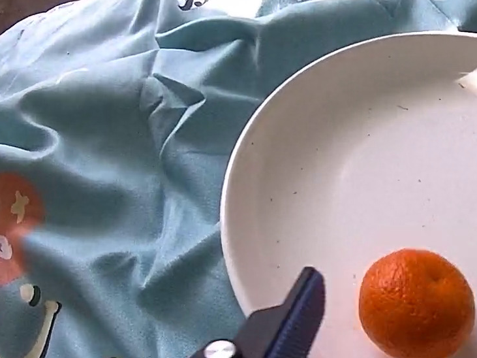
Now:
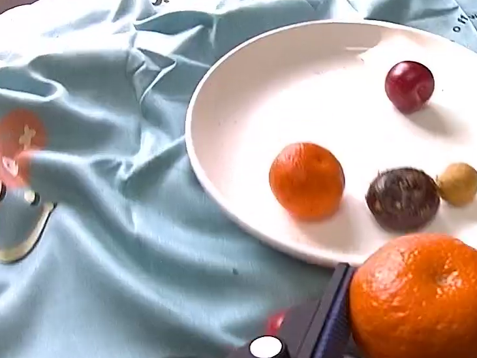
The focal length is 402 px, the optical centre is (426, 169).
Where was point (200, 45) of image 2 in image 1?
[240, 69]
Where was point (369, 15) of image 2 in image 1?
[464, 23]
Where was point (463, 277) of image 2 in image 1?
moved
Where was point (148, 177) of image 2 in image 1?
[174, 288]
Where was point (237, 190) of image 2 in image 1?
hidden
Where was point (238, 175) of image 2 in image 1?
hidden
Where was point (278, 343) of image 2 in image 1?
on the gripper
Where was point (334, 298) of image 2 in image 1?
on the gripper
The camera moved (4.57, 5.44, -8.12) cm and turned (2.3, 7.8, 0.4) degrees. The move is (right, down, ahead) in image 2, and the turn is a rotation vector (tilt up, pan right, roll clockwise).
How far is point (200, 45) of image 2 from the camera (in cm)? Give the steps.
In image 1: (240, 69)
Lens distortion: too large to triangulate
Estimated depth ≈ 30.8 cm
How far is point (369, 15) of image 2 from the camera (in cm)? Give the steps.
In image 1: (464, 23)
Lens distortion: too large to triangulate
Estimated depth ≈ 38.6 cm
